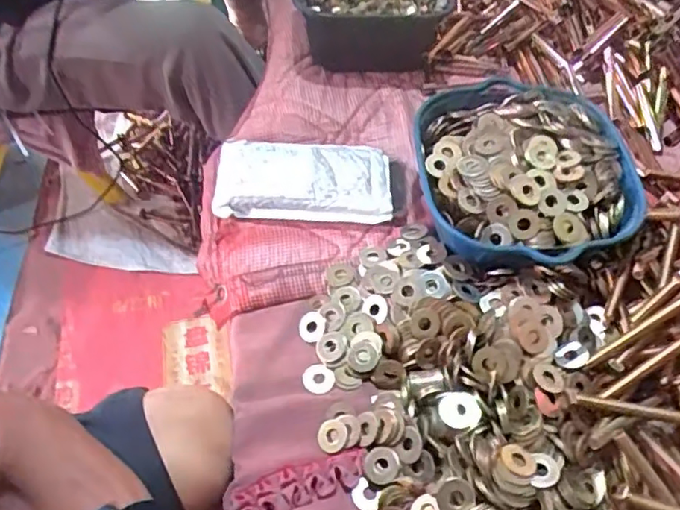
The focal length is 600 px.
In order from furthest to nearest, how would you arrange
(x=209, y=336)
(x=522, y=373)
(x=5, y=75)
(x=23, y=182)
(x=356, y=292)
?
(x=23, y=182) > (x=209, y=336) > (x=5, y=75) > (x=356, y=292) > (x=522, y=373)

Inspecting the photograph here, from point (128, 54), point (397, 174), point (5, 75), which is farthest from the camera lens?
point (5, 75)

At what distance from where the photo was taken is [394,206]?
55.0 cm

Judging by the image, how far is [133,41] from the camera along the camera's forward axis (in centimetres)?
75.7

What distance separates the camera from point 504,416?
431 mm

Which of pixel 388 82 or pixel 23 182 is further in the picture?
pixel 23 182

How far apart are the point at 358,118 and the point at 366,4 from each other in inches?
4.82

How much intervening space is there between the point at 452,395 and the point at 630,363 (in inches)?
5.61

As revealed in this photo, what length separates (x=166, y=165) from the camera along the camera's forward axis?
113.5cm

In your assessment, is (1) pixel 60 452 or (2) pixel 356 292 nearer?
(1) pixel 60 452

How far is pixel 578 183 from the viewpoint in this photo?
1.645 feet

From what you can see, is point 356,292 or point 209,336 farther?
point 209,336

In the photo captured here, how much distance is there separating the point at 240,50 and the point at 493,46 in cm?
31.8

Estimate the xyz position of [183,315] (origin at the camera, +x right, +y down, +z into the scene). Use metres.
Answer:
(-0.264, 0.101, 1.006)

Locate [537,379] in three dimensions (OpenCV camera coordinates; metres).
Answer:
(0.147, 0.093, 0.442)

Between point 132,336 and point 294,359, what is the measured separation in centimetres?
60.2

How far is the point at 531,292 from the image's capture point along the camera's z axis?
18.98 inches

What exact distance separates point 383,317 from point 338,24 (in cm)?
33.7

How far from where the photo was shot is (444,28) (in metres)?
0.682

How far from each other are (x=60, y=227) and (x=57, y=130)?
0.680ft

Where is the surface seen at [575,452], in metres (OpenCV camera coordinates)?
(0.168, 0.140, 0.424)

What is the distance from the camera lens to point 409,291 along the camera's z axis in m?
0.483

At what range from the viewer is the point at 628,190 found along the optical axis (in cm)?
52.0
